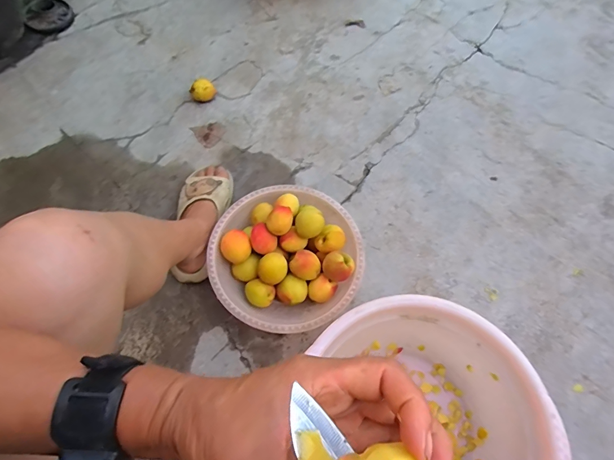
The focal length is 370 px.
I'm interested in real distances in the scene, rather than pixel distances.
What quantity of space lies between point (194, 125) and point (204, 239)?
33.5 centimetres

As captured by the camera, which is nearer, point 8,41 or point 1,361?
point 1,361

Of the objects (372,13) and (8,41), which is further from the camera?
(372,13)

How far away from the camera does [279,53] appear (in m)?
0.98

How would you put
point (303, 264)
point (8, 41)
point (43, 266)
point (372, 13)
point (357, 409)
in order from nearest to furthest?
point (357, 409) → point (43, 266) → point (303, 264) → point (8, 41) → point (372, 13)

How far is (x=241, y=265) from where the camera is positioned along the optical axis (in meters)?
0.69

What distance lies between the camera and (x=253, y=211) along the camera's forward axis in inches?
27.74

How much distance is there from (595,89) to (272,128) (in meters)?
0.84

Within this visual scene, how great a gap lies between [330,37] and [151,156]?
573 millimetres

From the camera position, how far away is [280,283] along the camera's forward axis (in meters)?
0.68

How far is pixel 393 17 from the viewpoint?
1.04 meters

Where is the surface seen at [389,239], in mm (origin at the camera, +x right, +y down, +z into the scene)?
(172, 19, 776)

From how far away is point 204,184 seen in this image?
738mm

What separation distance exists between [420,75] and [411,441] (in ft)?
3.16

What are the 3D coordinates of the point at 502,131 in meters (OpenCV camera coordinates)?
(0.472, -0.238, 0.902)

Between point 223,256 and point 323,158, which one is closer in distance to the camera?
point 223,256

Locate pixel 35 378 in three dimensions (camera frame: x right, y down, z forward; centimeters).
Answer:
(-16.1, 8.8, 22.0)

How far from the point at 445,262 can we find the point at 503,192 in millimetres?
229

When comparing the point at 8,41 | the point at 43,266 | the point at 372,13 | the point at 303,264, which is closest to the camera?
the point at 43,266

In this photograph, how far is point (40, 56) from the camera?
3.014 feet

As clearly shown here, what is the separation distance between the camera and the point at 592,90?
0.96 m

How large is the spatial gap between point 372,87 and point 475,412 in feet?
2.46

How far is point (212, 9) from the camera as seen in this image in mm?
1034
